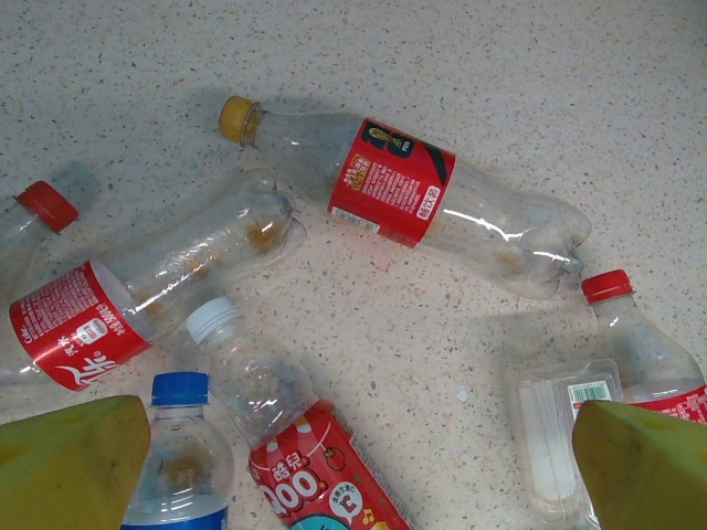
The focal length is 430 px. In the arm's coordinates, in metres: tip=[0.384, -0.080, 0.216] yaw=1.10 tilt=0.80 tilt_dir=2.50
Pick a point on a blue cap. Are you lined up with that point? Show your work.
Blue cap: at (175, 389)
Where the gripper would land if lowered straight down: (314, 411)
Gap right in the image ~ -0.077 m
Gap up in the image ~ 0.011 m
Image right, in the arm's axes = (cos(yaw), sin(yaw)) = (cos(1.10), sin(1.10)) = (0.454, 0.891)
Image up, in the arm's axes = (-sin(yaw), cos(yaw)) = (-0.891, 0.454)
Move = gap right * image right + gap up * image up = -0.077 * (0.454, 0.891) + 0.011 * (-0.891, 0.454) = (-0.045, -0.064) m
Goal = tip + move = (0.384, -0.080) + (-0.045, -0.064) = (0.339, -0.144) m
Distance to move = sqrt((-0.045)**2 + (-0.064)**2) = 0.078 m
Lined up (within 0.02 m)? 0.078 >= 0.02, so no
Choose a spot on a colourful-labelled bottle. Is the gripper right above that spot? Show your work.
Colourful-labelled bottle: at (315, 475)
Where the gripper would land if lowered straight down: (314, 411)
Gap right in the image ~ 0.000 m
Gap up in the image ~ -0.031 m
Image right, in the arm's axes = (cos(yaw), sin(yaw)) = (cos(1.10), sin(1.10)) = (0.454, 0.891)
Image up, in the arm's axes = (-sin(yaw), cos(yaw)) = (-0.891, 0.454)
Move = gap right * image right + gap up * image up = 0.000 * (0.454, 0.891) + (-0.031) * (-0.891, 0.454) = (0.028, -0.014) m
Goal = tip + move = (0.384, -0.080) + (0.028, -0.014) = (0.412, -0.094) m
Distance to move = sqrt(0.028**2 + (-0.014)**2) = 0.031 m
Lined up (within 0.02 m)? 0.031 >= 0.02, so no
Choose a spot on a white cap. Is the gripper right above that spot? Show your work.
White cap: at (219, 309)
Where the gripper would land if lowered straight down: (314, 411)
Gap right in the image ~ -0.058 m
Gap up in the image ~ 0.057 m
Image right, in the arm's axes = (cos(yaw), sin(yaw)) = (cos(1.10), sin(1.10)) = (0.454, 0.891)
Image up, in the arm's axes = (-sin(yaw), cos(yaw)) = (-0.891, 0.454)
Move = gap right * image right + gap up * image up = -0.058 * (0.454, 0.891) + 0.057 * (-0.891, 0.454) = (-0.077, -0.026) m
Goal = tip + move = (0.384, -0.080) + (-0.077, -0.026) = (0.307, -0.106) m
Distance to move = sqrt((-0.077)**2 + (-0.026)**2) = 0.081 m
Lined up (within 0.02 m)? 0.081 >= 0.02, so no
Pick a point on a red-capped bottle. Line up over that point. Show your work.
Red-capped bottle: at (661, 375)
Where the gripper would land if lowered straight down: (314, 411)
Gap right in the image ~ 0.215 m
Gap up in the image ~ 0.021 m
Image right, in the arm's axes = (cos(yaw), sin(yaw)) = (cos(1.10), sin(1.10)) = (0.454, 0.891)
Image up, in the arm's axes = (-sin(yaw), cos(yaw)) = (-0.891, 0.454)
Move = gap right * image right + gap up * image up = 0.215 * (0.454, 0.891) + 0.021 * (-0.891, 0.454) = (0.079, 0.201) m
Goal = tip + move = (0.384, -0.080) + (0.079, 0.201) = (0.463, 0.121) m
Distance to move = sqrt(0.079**2 + 0.201**2) = 0.216 m
Lined up before the move (within 0.02 m)? 0.216 >= 0.02, so no
